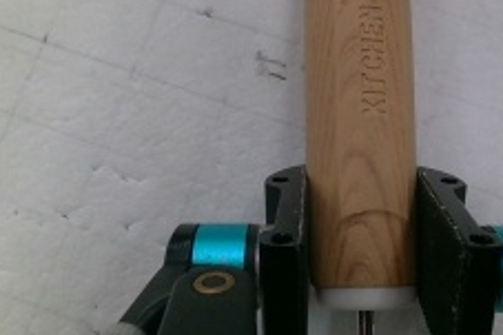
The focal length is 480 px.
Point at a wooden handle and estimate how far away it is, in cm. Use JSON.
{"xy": [357, 41], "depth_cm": 8.6}
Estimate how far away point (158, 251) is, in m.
0.109
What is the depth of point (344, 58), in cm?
8.6
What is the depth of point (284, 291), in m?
0.071
